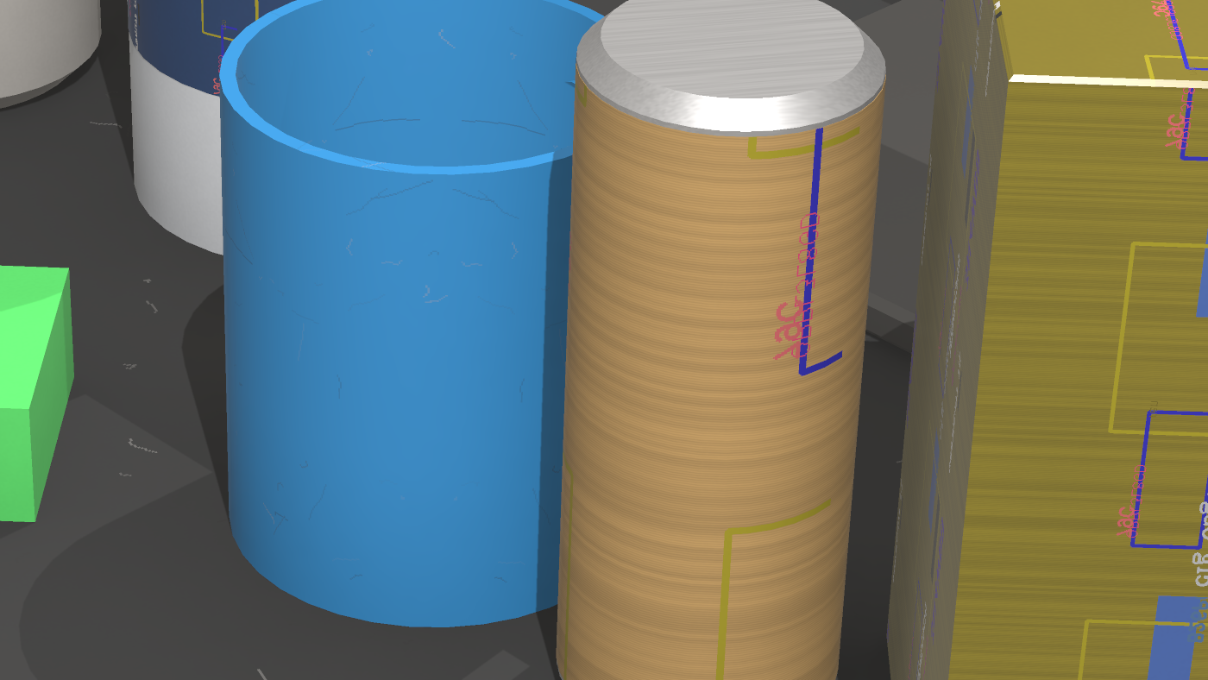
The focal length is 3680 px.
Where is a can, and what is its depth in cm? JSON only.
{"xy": [714, 337], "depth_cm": 62.7}
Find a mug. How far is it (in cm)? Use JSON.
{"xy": [399, 301], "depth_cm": 67.0}
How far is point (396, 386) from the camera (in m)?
0.68
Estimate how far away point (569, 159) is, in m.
0.67
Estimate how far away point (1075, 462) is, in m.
0.57
